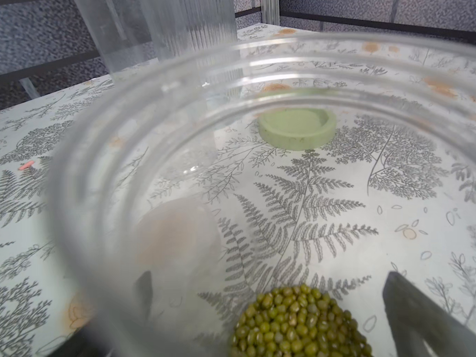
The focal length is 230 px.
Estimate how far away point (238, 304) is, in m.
0.123
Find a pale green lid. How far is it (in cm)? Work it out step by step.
Position in the image: (295, 128)
Edges: (258, 129), (335, 129)
Apparent size = 335 - 258 = 77 px
Real size ≈ 7.4 cm
Distance = focal length * real size / apparent size = 230 * 7.4 / 77 = 22.1 cm
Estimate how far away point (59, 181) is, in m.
0.195
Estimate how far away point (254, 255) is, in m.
0.143
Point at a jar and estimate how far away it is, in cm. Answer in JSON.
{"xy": [427, 196], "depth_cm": 17.1}
